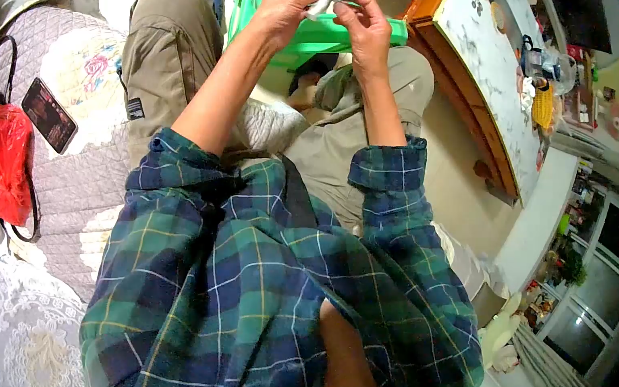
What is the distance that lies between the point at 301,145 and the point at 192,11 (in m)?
0.309

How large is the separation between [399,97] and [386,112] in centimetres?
6.8

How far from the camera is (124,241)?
178 mm

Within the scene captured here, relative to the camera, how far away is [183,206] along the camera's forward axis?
0.226 metres

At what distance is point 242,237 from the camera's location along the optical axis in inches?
9.71

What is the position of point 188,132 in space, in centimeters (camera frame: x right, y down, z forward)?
(-13.1, -6.6, 24.1)

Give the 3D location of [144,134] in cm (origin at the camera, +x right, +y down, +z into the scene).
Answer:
(-22.5, -7.9, 27.8)

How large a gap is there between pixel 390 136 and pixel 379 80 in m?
0.082

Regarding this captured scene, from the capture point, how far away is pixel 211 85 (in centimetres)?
24.0

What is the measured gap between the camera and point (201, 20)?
0.242 metres

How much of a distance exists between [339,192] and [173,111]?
0.291 m

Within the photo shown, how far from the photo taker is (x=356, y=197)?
428mm

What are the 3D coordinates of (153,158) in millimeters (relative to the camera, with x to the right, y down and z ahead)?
(-171, -36, 232)

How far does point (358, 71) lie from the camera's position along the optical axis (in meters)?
0.311

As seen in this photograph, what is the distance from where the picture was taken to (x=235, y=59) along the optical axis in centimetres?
23.9

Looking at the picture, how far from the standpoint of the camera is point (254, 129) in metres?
0.465
